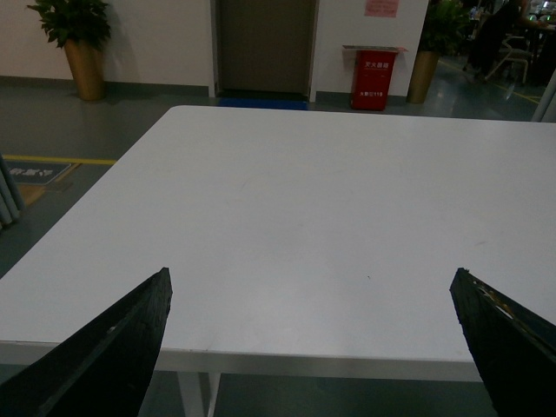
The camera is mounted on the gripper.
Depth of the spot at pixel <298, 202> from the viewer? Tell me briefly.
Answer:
0.415 m or so.
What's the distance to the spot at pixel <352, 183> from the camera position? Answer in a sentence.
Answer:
It's about 0.465 m away.
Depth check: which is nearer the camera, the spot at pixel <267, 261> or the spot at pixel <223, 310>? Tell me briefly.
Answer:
The spot at pixel <223, 310>, it seems.
